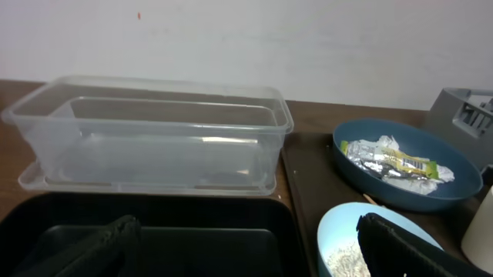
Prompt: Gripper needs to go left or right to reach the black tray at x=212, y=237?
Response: left

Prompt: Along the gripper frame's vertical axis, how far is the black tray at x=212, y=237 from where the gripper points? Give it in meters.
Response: down: 0.144 meters

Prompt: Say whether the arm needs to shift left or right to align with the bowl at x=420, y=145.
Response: right

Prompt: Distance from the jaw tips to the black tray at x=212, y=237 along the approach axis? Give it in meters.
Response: 0.127 meters

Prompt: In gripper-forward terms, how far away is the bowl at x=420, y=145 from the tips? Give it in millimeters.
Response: 305 millimeters

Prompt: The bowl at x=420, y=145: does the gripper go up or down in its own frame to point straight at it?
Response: down

